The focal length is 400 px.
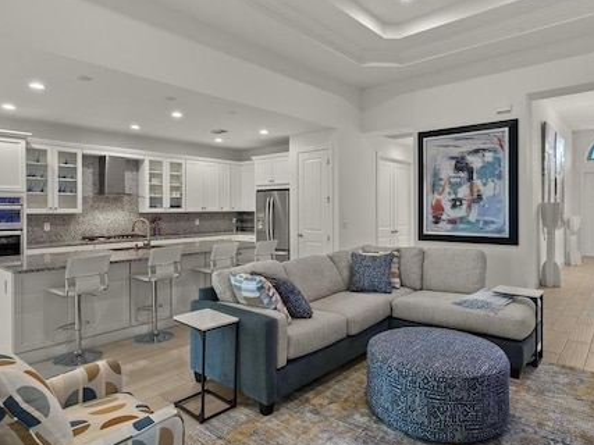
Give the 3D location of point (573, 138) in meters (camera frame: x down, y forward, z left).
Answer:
(-2.11, 9.77, -6.93)

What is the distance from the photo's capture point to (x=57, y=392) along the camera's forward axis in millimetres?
1835

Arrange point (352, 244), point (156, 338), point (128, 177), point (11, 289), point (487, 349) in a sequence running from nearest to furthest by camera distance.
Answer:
point (487, 349) < point (11, 289) < point (156, 338) < point (352, 244) < point (128, 177)

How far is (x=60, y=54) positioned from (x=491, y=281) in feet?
16.2

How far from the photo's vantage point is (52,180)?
599 centimetres

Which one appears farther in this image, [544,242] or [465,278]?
[544,242]

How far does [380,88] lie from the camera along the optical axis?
5814 millimetres

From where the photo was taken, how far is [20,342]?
3.67 m

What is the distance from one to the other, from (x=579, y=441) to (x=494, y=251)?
2818 millimetres

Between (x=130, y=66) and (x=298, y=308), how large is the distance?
2447 mm

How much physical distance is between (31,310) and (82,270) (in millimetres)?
627

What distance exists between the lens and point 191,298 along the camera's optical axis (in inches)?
196

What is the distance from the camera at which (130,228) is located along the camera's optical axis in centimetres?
714

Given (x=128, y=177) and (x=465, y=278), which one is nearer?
(x=465, y=278)

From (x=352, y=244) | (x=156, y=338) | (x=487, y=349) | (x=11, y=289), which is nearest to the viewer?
(x=487, y=349)

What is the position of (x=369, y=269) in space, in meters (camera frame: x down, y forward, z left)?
(0.48, 4.12, -0.75)

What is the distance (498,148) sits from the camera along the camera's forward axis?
4.73m

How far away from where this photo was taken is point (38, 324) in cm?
377

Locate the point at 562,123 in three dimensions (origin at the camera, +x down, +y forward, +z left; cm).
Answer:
(-215, 845, -575)

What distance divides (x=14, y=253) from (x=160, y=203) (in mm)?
2344

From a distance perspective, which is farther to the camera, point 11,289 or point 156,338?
point 156,338

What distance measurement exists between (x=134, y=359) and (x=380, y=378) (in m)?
2.37

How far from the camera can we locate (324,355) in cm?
309
